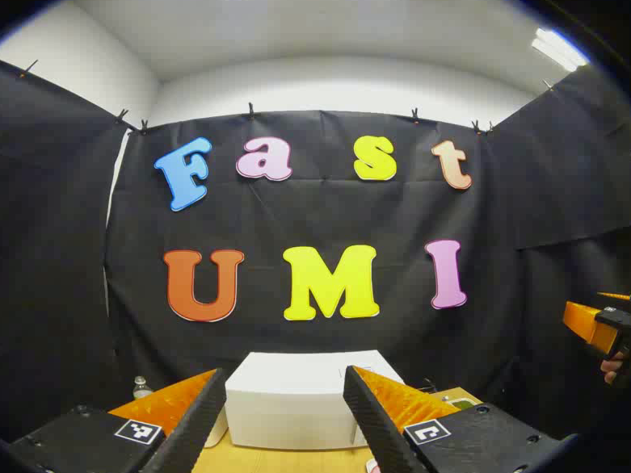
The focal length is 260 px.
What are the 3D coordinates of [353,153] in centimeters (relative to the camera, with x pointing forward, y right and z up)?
(99.7, 15.9, 38.2)

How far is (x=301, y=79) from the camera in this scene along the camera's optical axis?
4.635ft

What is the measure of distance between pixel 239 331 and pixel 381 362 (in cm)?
47.3

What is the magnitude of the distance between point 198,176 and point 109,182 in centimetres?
38.4

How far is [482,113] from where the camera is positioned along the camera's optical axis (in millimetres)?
1165

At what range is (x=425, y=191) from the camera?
3.115 ft

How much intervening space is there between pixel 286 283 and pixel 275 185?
41.5cm

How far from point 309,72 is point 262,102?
0.693m

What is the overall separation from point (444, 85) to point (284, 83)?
1016 mm

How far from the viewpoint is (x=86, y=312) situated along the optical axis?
23.17 inches

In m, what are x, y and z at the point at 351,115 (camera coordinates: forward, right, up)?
(1.045, 0.171, 0.623)

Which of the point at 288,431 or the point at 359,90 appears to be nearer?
the point at 288,431

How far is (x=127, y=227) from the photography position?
31.37 inches

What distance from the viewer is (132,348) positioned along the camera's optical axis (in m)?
0.696

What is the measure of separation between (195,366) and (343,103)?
1443mm

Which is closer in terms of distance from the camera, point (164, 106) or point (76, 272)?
point (76, 272)

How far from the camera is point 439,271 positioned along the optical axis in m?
0.854

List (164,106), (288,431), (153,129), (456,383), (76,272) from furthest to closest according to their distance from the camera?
(164,106)
(153,129)
(456,383)
(76,272)
(288,431)

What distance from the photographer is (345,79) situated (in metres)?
1.338

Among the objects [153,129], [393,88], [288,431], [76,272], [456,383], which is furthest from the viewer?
[393,88]

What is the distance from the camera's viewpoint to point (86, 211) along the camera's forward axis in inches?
25.99

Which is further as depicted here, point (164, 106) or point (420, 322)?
point (164, 106)

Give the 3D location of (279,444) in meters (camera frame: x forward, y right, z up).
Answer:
(0.384, -0.065, -0.511)
